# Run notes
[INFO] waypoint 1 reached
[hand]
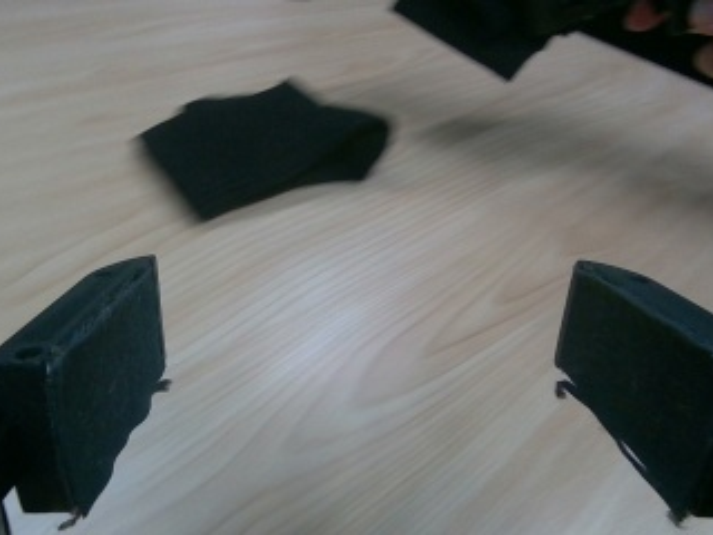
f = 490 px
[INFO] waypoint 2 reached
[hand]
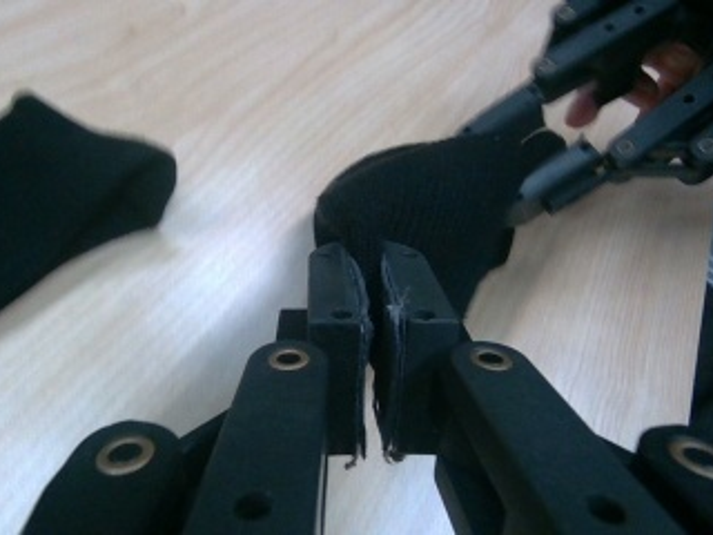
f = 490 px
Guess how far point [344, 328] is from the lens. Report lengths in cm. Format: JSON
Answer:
{"estimate_cm": 8.0}
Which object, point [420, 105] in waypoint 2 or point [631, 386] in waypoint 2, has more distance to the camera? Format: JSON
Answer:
{"estimate": "point [420, 105] in waypoint 2"}
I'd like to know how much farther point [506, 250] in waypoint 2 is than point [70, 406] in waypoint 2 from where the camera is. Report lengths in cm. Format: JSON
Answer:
{"estimate_cm": 8.2}
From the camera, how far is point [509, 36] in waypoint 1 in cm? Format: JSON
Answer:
{"estimate_cm": 26.7}
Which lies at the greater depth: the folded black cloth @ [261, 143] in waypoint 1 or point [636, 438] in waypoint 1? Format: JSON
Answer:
{"estimate": "folded black cloth @ [261, 143] in waypoint 1"}
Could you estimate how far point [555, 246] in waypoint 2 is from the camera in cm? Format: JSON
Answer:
{"estimate_cm": 24.9}
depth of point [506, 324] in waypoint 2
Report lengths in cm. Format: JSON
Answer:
{"estimate_cm": 21.3}
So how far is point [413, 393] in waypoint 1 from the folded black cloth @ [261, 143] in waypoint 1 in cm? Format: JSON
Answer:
{"estimate_cm": 14.8}
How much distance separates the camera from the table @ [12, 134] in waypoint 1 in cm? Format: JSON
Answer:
{"estimate_cm": 24.6}
